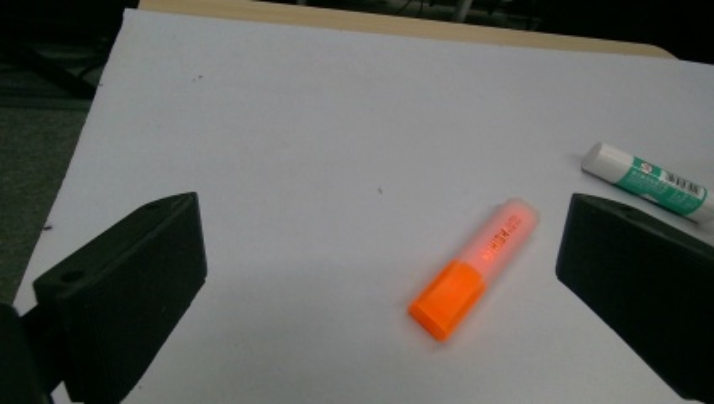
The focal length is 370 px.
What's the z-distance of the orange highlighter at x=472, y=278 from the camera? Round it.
20 centimeters.
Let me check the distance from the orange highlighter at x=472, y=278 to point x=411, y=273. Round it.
3 centimeters.
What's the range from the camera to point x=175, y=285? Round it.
8 centimeters.
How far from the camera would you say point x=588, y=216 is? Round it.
8 centimeters.
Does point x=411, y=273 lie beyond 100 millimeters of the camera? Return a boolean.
True
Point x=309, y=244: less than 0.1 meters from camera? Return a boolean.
False
